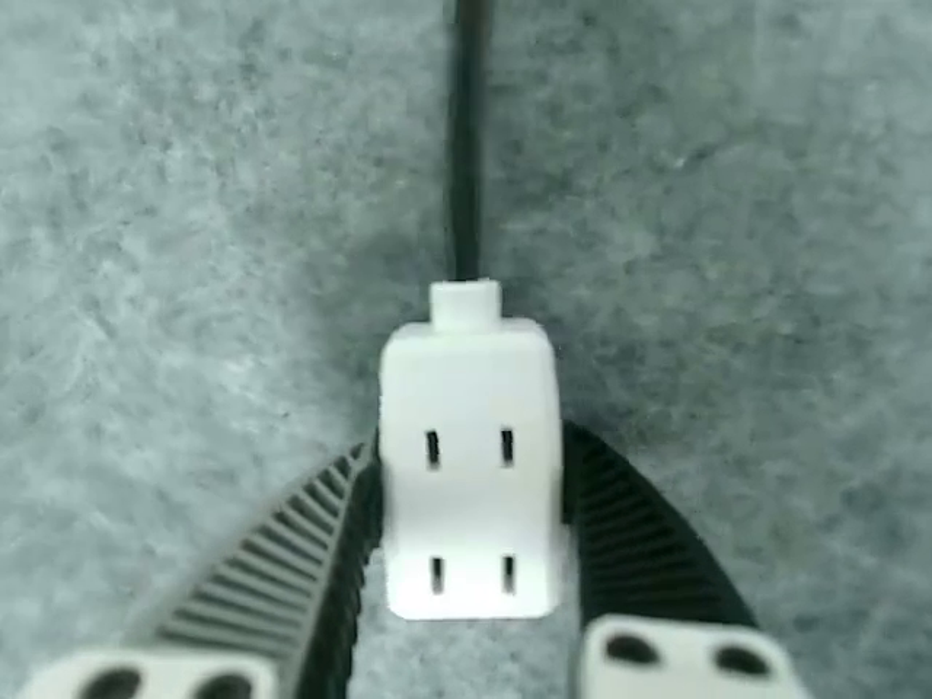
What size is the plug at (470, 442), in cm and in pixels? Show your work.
Actual size ≈ 5.6 cm
Edges: (465, 283), (476, 618)
Size in pixels = √((476 − 465)² + (618 − 283)²) = 335 px
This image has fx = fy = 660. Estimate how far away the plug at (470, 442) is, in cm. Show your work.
Distance from the camera = focal length × actual size ÷ size in pixels = 660 × 5.6 ÷ 335 = 11.0 cm
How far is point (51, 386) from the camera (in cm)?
12.6
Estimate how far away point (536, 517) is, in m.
0.108
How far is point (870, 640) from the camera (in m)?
0.130
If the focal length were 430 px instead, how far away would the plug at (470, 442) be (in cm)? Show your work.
Distance from the camera = focal length × actual size ÷ size in pixels = 430 × 5.6 ÷ 335 = 7.2 cm
